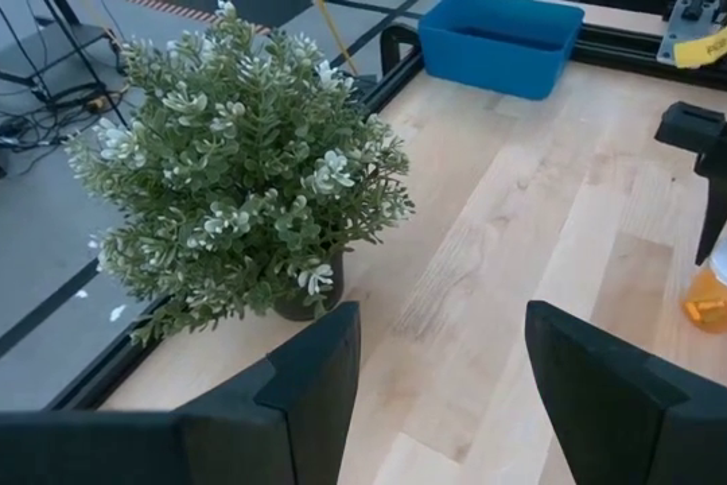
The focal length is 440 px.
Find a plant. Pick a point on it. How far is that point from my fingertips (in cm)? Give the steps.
Where the fingertips would meet: pixel (446, 322), depth ~ 11.0 cm
Plant: pixel (248, 173), depth ~ 22.2 cm
Forward = object depth - fingertip depth = 22.2 - 11.0 = 11.2 cm
Right of the fingertips ~ -9.1 cm
Down from the fingertips ~ -5.6 cm
Straight-line distance = sqrt(forward**2 + right**2 + down**2) = sqrt(11.2**2 + (-9.1)**2 + (-5.6)**2) = 15.5 cm
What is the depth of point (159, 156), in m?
0.207
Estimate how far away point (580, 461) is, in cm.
8.1
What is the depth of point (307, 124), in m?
0.214
